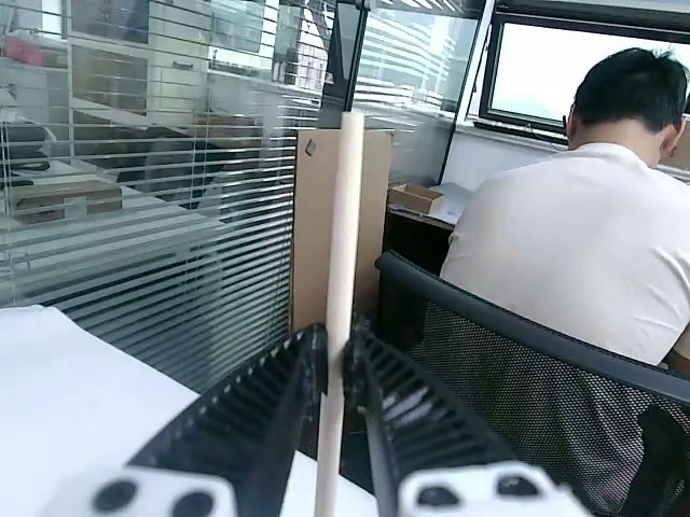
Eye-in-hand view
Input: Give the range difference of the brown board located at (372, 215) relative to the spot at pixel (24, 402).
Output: 35.3 inches
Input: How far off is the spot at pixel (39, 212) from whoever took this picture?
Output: 29.7 inches
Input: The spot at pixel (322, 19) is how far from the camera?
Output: 46.5 inches
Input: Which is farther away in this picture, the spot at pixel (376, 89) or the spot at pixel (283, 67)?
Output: the spot at pixel (376, 89)
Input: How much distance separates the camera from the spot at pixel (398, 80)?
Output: 61.4 inches
